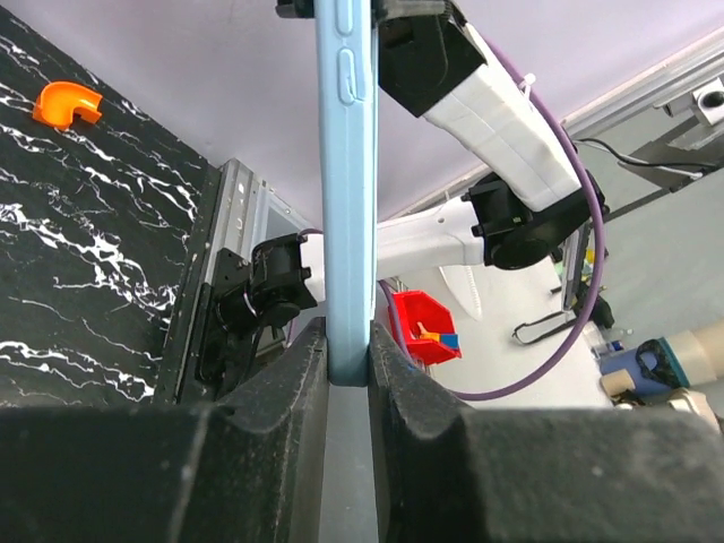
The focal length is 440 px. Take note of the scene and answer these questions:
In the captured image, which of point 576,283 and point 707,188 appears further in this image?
point 707,188

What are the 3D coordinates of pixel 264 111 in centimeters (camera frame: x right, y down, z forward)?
(-13.4, -24.4, 65.8)

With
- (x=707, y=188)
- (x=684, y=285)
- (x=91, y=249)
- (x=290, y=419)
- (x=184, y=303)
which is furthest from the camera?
(x=707, y=188)

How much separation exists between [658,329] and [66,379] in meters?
2.537

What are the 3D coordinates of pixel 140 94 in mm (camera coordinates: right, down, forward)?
(-294, -249, 606)

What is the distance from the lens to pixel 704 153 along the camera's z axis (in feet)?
1.837

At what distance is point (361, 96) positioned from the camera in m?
0.105

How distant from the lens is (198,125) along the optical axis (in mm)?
664

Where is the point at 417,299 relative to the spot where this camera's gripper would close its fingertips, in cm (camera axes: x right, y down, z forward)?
(14.1, 3.4, 81.2)

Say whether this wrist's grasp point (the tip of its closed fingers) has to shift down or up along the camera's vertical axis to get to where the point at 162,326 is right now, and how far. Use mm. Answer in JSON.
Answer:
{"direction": "down", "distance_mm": 39}

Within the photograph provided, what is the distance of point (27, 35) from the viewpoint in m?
0.511

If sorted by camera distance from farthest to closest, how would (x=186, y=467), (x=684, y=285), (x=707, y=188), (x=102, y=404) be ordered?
(x=707, y=188) > (x=684, y=285) > (x=102, y=404) > (x=186, y=467)

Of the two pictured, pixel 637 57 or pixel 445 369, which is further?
pixel 445 369

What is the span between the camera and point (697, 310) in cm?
212.7

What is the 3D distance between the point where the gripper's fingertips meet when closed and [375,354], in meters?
0.039

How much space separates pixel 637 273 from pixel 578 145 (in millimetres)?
2066

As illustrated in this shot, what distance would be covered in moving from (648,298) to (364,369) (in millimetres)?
2647

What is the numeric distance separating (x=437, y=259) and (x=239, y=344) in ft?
0.880

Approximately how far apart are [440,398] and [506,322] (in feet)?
8.001

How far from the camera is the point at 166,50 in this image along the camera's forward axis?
569 mm

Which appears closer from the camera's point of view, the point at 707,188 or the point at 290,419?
the point at 290,419

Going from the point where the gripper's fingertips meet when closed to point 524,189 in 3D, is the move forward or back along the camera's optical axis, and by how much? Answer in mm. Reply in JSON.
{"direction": "forward", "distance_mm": 243}

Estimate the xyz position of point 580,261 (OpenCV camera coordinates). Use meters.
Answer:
(0.352, -0.021, 0.684)

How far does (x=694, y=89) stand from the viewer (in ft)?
2.066

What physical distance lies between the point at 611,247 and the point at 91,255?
2.698m

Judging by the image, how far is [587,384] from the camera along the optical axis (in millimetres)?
2036

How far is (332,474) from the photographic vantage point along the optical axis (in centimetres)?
60.4
